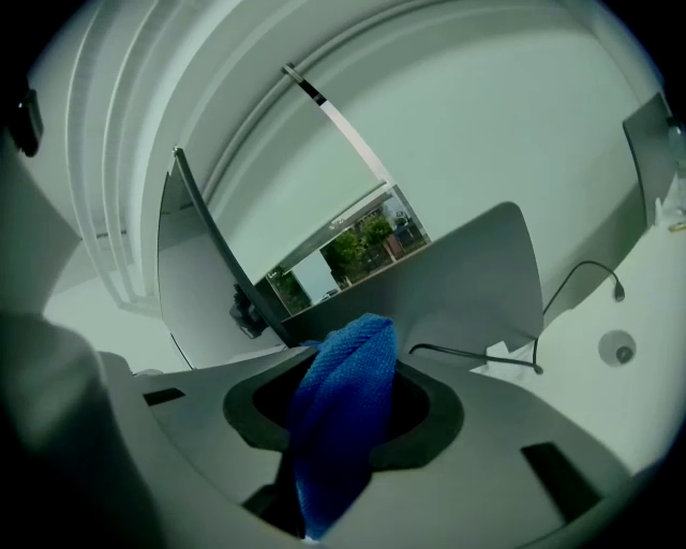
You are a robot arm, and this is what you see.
1. Is the point at column 471, row 153 farther from the camera than the point at column 293, row 123?
(a) Yes
(b) No
b
2. What distance separates the point at column 456, row 156 from the camera?
(a) 0.482 m
(b) 0.324 m
b
3. What is the direct line distance between the point at column 444, row 144 and the point at column 328, row 121?
(a) 0.355 m
(b) 2.613 m
(c) 0.691 m
(d) 1.344 m
a
